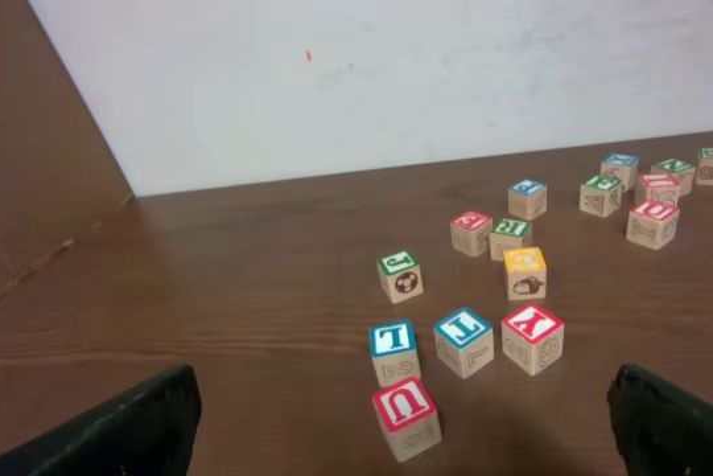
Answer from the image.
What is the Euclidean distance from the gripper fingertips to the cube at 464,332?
I'd put it at 20.0cm.
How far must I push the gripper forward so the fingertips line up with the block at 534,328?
Around 15.5cm to go.
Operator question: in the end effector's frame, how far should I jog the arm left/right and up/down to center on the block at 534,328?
The gripper should go 8.8cm to the right and 10.4cm down.
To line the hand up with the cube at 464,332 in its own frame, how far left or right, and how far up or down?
In the gripper frame, pointing the fingers straight at the cube at 464,332 calls for a shift of 4.3cm to the right and 11.1cm down.
